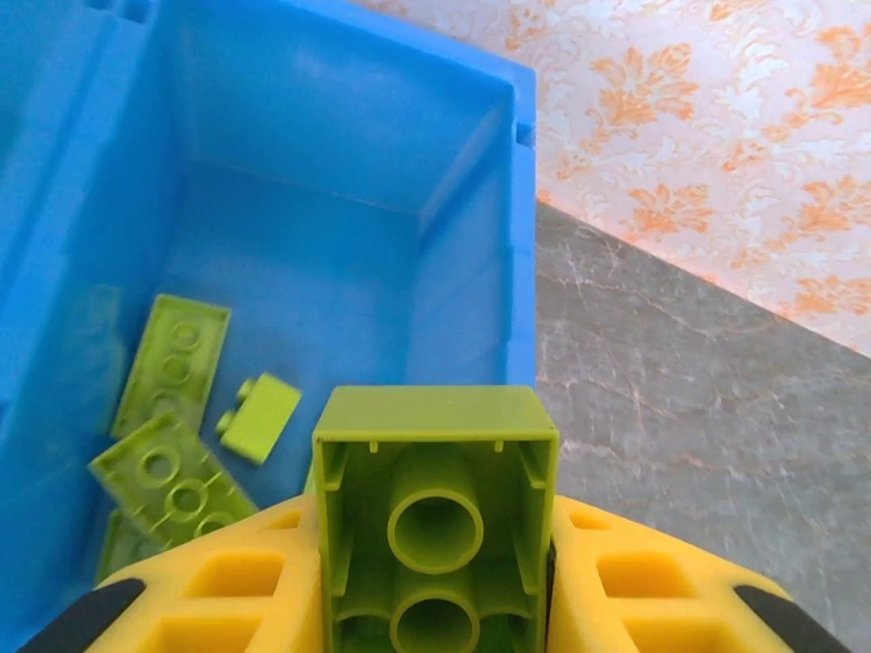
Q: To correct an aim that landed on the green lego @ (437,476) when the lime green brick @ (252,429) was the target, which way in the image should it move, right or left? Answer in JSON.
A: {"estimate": "left"}
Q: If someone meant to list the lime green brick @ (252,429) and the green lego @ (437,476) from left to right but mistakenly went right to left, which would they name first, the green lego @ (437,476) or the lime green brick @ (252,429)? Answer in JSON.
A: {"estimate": "the green lego"}
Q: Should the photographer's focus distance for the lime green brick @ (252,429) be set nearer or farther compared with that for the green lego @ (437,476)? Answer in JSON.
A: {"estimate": "farther"}
